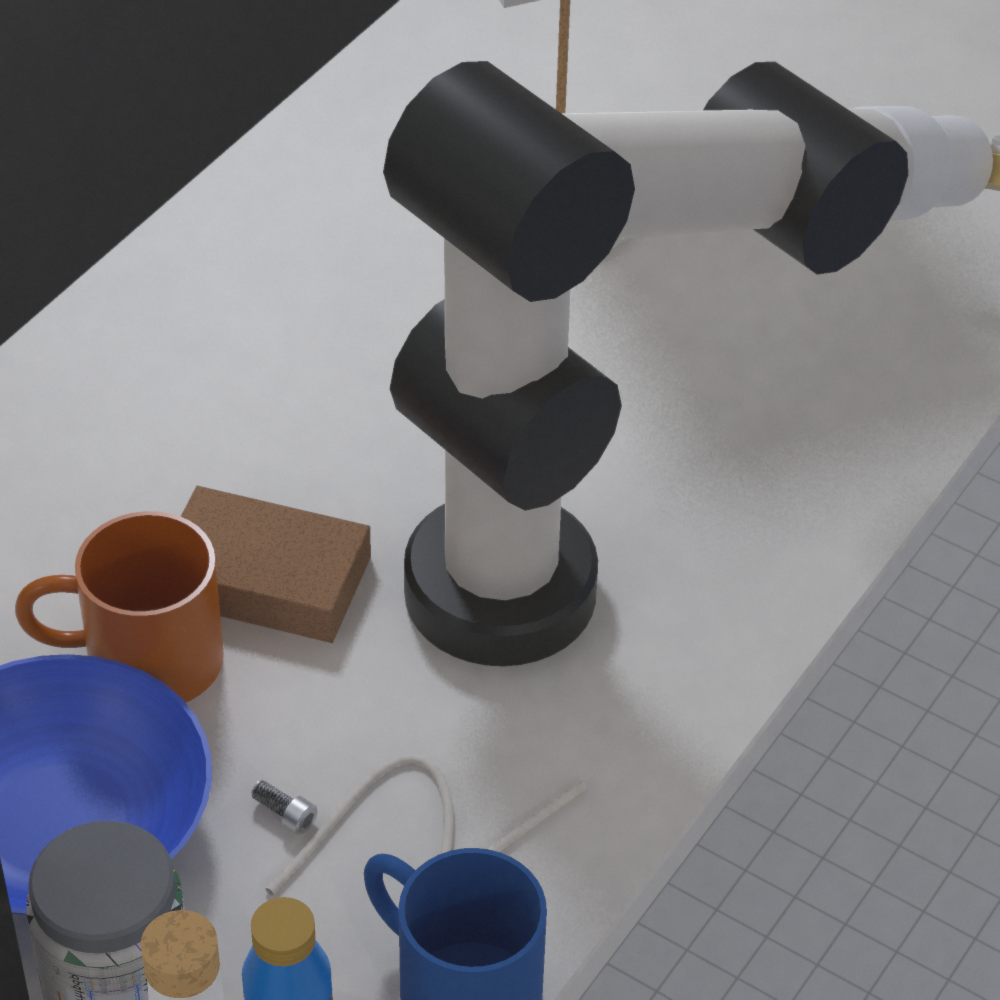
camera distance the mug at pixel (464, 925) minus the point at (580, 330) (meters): -0.34
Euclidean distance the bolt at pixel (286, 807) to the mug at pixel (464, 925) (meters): 0.13
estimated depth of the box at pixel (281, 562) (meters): 1.55
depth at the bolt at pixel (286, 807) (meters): 1.45
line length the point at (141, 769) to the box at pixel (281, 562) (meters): 0.15
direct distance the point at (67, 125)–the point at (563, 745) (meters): 0.72
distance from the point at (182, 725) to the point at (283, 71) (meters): 0.88
